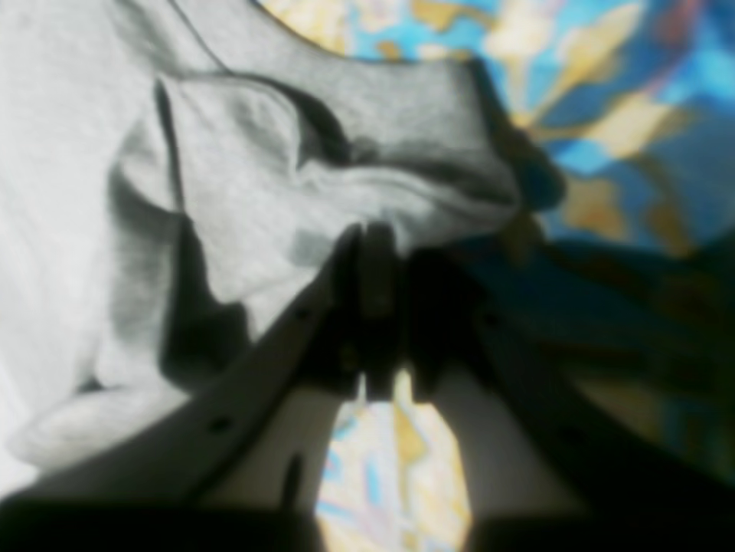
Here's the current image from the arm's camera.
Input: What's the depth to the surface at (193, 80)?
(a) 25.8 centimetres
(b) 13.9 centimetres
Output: b
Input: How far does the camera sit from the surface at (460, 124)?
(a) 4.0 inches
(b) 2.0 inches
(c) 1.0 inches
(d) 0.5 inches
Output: a
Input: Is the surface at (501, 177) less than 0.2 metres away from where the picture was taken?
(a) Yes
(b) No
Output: a
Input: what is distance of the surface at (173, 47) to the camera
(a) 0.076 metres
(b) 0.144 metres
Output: b
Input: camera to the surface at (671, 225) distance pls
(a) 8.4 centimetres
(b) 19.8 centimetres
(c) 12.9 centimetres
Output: a
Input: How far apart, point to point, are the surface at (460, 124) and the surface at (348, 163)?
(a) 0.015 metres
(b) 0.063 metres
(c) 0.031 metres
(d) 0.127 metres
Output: c
